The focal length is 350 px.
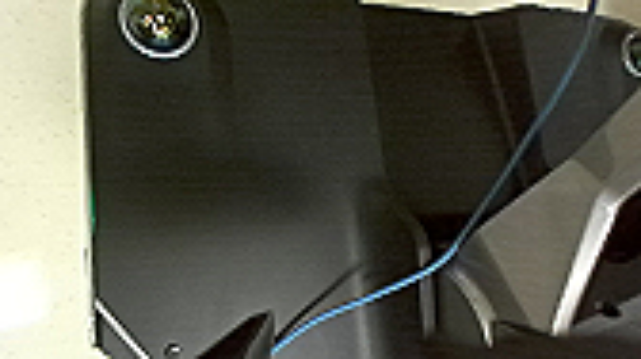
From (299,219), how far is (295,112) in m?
0.09

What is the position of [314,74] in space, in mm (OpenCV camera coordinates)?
(-5, -89, 293)

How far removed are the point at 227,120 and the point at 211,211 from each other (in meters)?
0.07

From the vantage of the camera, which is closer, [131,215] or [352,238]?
[131,215]

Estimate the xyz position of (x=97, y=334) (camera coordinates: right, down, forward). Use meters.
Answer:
(-0.149, 0.103, 0.231)

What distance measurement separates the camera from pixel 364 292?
0.885 ft

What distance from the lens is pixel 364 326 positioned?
0.867ft

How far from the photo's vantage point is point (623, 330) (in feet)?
0.60

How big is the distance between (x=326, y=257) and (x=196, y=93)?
0.16 m

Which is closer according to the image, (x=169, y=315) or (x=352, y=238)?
(x=169, y=315)

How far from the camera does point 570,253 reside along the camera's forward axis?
0.18 meters

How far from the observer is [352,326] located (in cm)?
26.4

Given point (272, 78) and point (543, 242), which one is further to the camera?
point (272, 78)

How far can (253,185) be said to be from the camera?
0.27 meters

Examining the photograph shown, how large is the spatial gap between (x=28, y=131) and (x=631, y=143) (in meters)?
0.64

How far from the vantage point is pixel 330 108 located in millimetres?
292

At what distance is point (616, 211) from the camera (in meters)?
0.17
